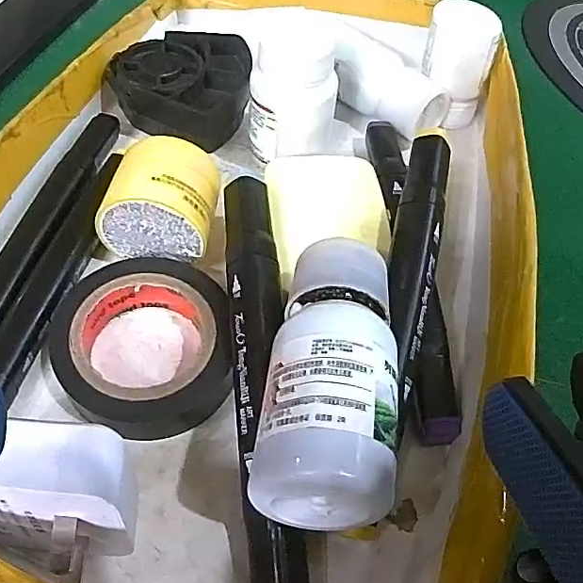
Is the width of the yellow roll @ (159,197) over 2 cm? Yes or no?
Yes.
Pretend the robot grabs the yellow roll @ (159,197) and brings it to the grey cap @ (342,267). Does the gripper carry it left or right in the frame?
Right.
Which side of the grey cap @ (342,267) is the black tape roll @ (144,347) on in the image, left or right?
Left.
If the yellow roll @ (159,197) is your reference, is the black tape roll @ (144,347) up or down in this image?
Down.
